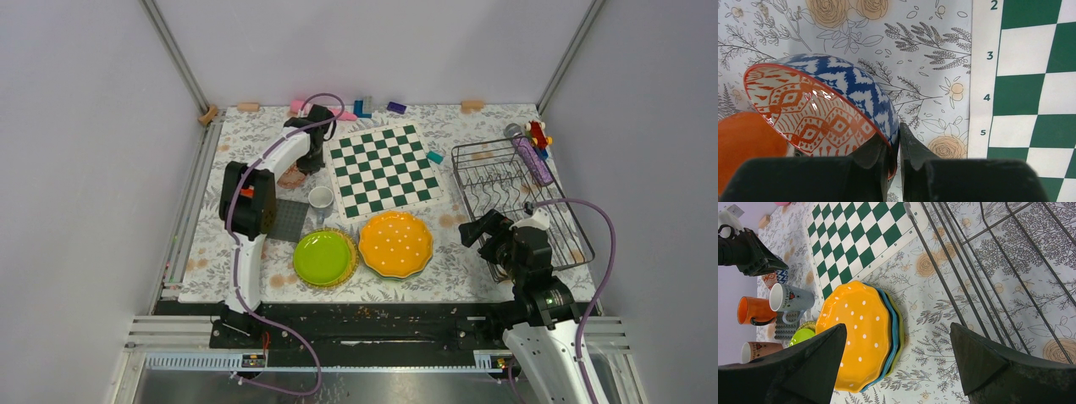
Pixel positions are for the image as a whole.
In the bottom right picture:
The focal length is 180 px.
How much lateral travel brings the tool tip in line with the dish rack seen at column 988, row 264? In centimetres, please. Number only. Use signs: + is right.
Answer: 12.9
Distance of the dish rack seen at column 988, row 264 from the lens? In centimetres, please. Number only.
Answer: 26.1
